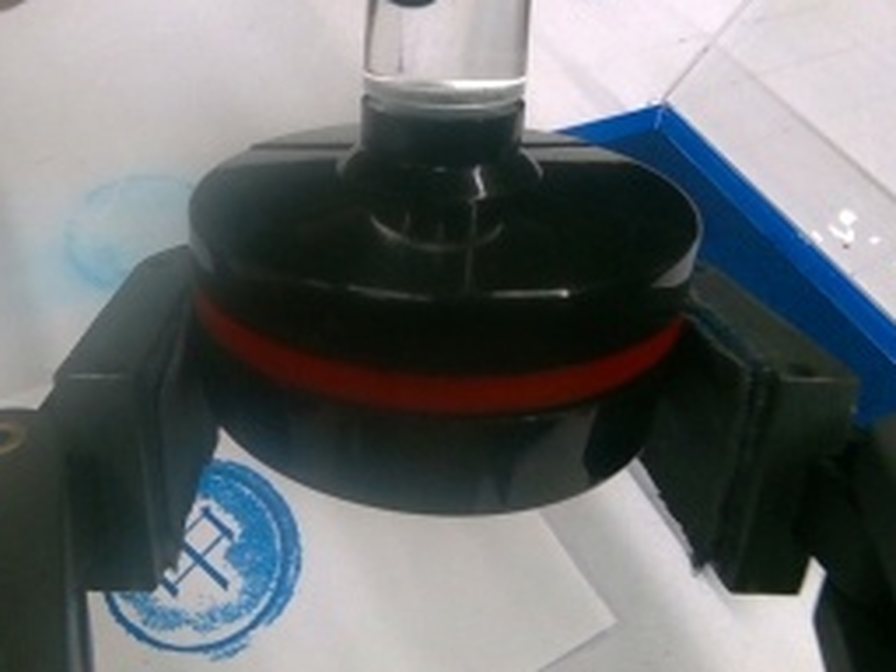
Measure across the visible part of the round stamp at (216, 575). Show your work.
True size: about 3.9 cm
Opposite edges: (159, 648), (278, 496)
Size in the image = sqrt((278 - 159)^2 + (648 - 496)^2) = 193 px
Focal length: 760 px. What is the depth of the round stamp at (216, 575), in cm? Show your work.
Distance from the camera = focal length * true size / size in the image = 760 * 3.9 / 193 = 15.4 cm
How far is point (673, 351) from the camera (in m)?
0.082
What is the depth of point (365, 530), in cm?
17.2
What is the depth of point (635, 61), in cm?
30.8
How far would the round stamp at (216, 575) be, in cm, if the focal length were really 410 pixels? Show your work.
Distance from the camera = focal length * true size / size in the image = 410 * 3.9 / 193 = 8.3 cm
